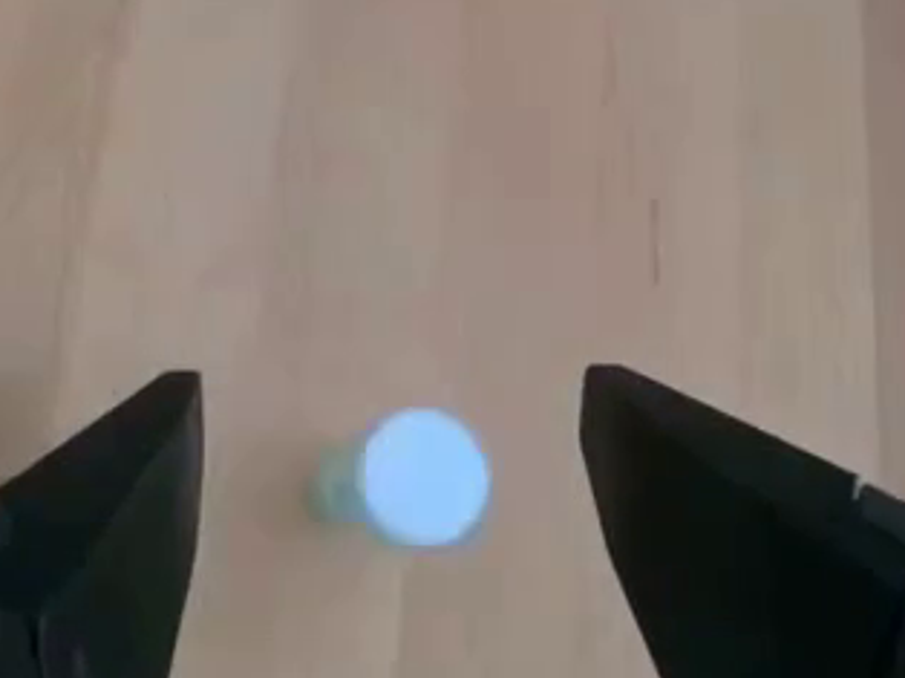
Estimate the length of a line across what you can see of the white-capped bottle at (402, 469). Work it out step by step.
Actual span ≈ 2.6 cm
Edges: (402, 411), (402, 546)
Span in the image = 546 - 411 = 135 px
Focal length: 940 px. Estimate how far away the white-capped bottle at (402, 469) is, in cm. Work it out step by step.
Depth = focal length × actual span / span in the image = 940 × 2.6 / 135 = 18.1 cm
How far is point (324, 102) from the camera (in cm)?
26.9
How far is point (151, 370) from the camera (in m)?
0.24
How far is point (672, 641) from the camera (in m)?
0.09
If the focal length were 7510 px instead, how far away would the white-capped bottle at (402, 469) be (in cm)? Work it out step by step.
Depth = focal length × actual span / span in the image = 7510 × 2.6 / 135 = 144.6 cm
